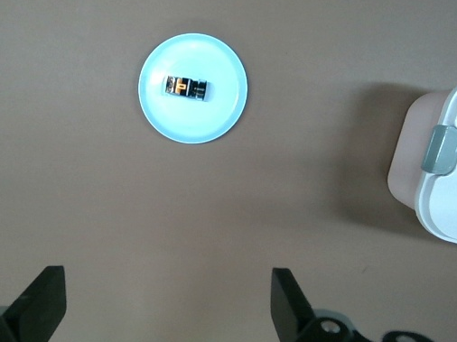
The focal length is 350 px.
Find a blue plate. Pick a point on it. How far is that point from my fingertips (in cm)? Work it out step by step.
Where the fingertips would meet: pixel (168, 286), depth ≈ 16.4 cm
Blue plate: pixel (197, 56), depth ≈ 59.5 cm
Forward = object depth − fingertip depth = 59.5 − 16.4 = 43.1 cm
Right of the fingertips ≈ 2.2 cm
Down from the fingertips ≈ -22.9 cm
Straight-line distance = √(forward² + right² + down²) = √(43.1² + 2.2² + (-22.9)²) = 48.9 cm
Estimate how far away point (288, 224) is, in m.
0.64
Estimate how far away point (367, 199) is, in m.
0.63
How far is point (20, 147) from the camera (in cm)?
63.8
